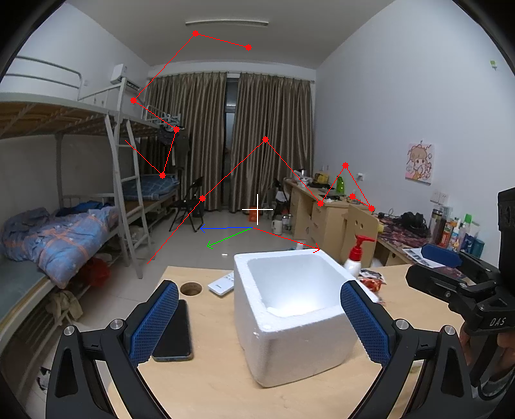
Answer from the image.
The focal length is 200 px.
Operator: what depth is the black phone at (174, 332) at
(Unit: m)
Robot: 0.32
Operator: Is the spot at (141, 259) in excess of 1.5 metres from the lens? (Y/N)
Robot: Y
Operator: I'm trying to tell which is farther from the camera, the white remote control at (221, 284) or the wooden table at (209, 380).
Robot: white remote control
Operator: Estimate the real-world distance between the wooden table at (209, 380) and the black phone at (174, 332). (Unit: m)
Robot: 0.12
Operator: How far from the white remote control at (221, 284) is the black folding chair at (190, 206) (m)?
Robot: 2.64
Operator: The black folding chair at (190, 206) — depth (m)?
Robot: 2.90
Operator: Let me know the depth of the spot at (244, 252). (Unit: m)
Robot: 2.27
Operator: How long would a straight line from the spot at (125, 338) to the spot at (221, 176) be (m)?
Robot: 3.73
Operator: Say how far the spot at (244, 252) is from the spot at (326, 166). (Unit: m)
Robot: 1.88
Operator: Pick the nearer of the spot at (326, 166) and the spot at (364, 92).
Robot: spot at (364, 92)
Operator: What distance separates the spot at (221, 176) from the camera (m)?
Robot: 3.61
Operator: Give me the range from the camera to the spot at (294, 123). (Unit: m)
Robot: 3.33
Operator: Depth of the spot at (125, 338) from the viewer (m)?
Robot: 0.06
